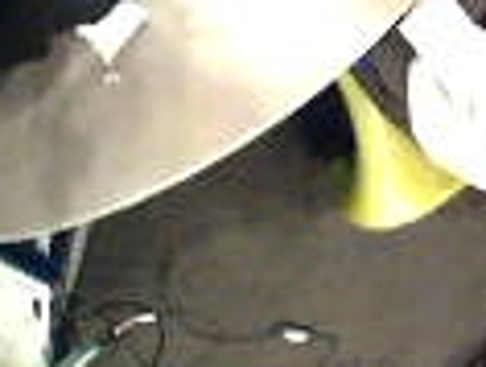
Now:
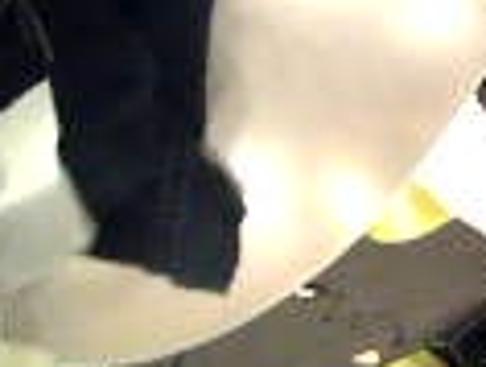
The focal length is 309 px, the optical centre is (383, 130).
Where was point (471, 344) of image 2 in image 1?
out of view
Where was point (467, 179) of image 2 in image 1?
[463, 77]
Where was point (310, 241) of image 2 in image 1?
[335, 29]
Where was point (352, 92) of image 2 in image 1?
out of view
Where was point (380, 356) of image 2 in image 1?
out of view
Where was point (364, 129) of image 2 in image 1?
out of view
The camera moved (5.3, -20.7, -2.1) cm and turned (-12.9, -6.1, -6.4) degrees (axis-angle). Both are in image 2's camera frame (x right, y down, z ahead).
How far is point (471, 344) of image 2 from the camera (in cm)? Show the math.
Match in image 1: out of view, so can't triangulate
Depth ≈ 254.2 cm
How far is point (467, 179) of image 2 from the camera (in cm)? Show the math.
Match in image 1: (463, 77)
Lens distortion: small
With the camera's turn undone = (463, 77) rotated by (12.9, 6.1, 6.4) degrees = (516, 10)
Shift in y = 10 - 179 = -169 px
Pixels from centre = 10 - 130 = -120 px
Depth = (focal length · move down - pixels from centre · move ahead) / shift = (309 · (-20.7) - (-120) · (-2.1)) / (-169) = (-6396.3 - 252) / (-169) = -6648.3 / (-169) = 39.3 cm
